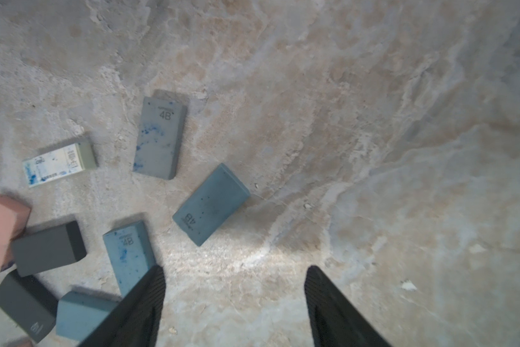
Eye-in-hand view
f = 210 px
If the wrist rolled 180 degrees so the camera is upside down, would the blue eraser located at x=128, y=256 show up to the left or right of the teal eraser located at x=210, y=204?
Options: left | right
right
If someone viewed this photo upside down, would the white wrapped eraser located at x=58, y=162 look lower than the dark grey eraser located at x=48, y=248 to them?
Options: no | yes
yes
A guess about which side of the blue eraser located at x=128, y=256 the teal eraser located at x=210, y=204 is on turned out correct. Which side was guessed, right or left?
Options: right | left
right
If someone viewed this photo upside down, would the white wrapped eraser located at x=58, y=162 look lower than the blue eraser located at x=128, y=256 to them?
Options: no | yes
yes
